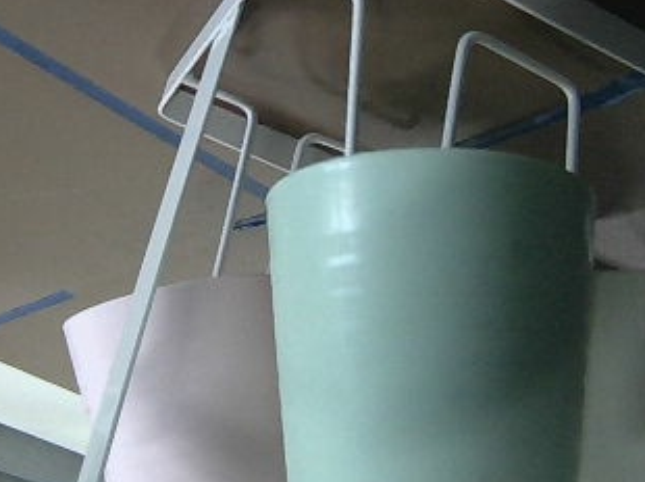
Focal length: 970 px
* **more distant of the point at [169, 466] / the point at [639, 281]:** point at [169, 466]
